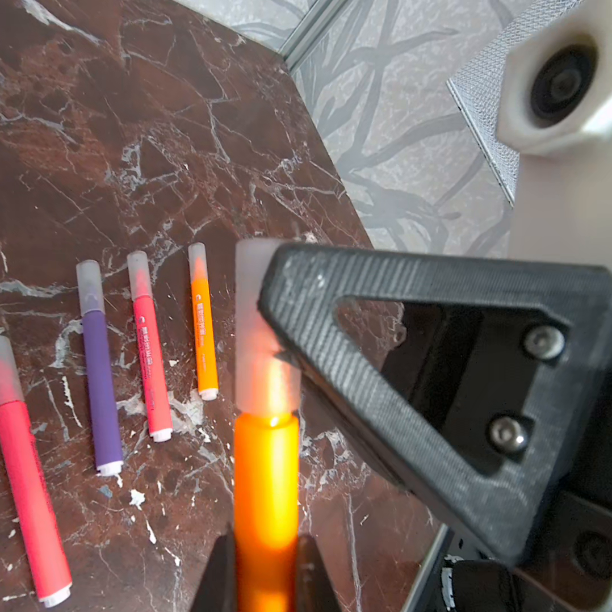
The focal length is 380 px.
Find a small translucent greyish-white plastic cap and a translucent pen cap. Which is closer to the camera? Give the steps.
Small translucent greyish-white plastic cap: pixel (89, 282), depth ~ 26.3 cm
Translucent pen cap: pixel (139, 261), depth ~ 29.5 cm
Compare the depths: 26.3 < 29.5
Answer: small translucent greyish-white plastic cap
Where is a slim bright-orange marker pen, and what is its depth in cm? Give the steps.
Position in the image: (267, 379)
Endpoints: (235, 460), (298, 460)
Size in the image = 298 - 235 = 63 px
Actual size ~ 1.3 cm
Distance from the camera = focal length * actual size / size in the image = 380 * 1.3 / 63 = 7.8 cm
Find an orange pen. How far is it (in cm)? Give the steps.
Position in the image: (199, 271)
Endpoints: (195, 243), (209, 400)
Size in the image = sqrt((209 - 195)**2 + (400 - 243)**2) = 158 px
Actual size ~ 13.4 cm
Distance from the camera = focal length * actual size / size in the image = 380 * 13.4 / 158 = 32.2 cm
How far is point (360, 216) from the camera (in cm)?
71.9
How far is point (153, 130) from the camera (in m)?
0.379
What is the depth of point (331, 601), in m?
0.068
